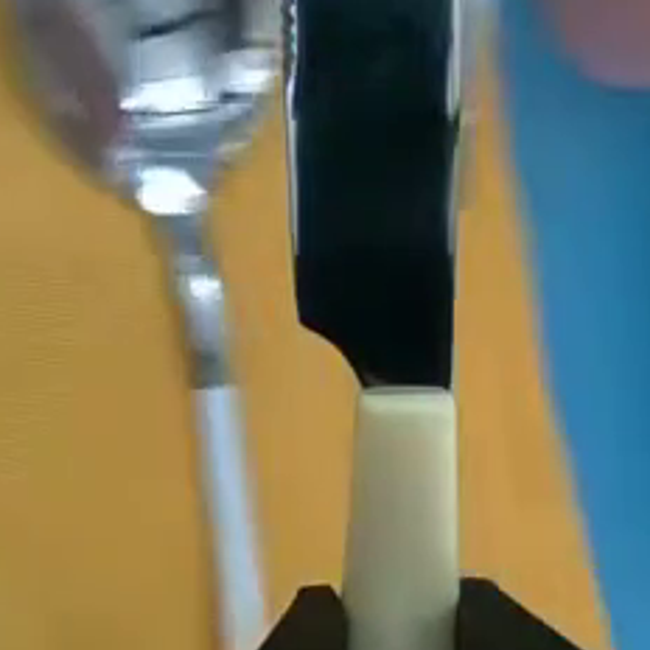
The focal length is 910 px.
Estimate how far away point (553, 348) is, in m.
0.199
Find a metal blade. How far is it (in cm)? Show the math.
Pixel: (371, 166)
Edges: (292, 163), (452, 163)
Apparent size = 452 - 292 = 160 px
True size ~ 1.6 cm
Distance = focal length * true size / apparent size = 910 * 1.6 / 160 = 9.1 cm
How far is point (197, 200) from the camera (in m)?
0.146
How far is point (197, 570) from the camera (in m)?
0.156
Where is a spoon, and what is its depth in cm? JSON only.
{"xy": [138, 85], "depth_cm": 13.4}
